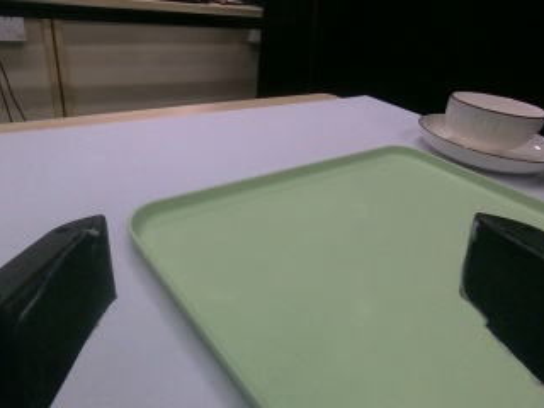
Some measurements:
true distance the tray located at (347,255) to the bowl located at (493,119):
0.319 m
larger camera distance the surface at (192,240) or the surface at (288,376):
The surface at (192,240)
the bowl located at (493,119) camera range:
0.470 m
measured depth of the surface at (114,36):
1.376 m
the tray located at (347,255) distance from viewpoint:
0.283 m
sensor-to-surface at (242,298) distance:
0.229 m
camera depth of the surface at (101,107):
1.472 m
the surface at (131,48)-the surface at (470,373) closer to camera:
The surface at (470,373)
